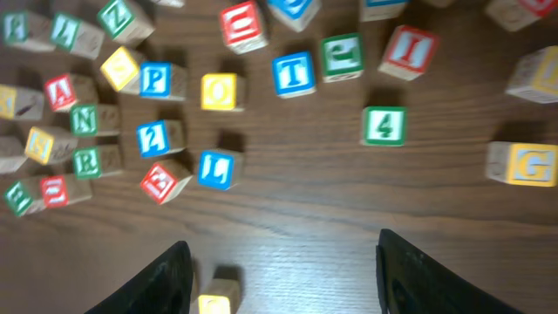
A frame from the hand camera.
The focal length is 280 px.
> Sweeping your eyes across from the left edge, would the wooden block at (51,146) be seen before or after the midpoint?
before
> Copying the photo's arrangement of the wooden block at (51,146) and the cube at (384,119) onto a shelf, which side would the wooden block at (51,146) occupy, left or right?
left
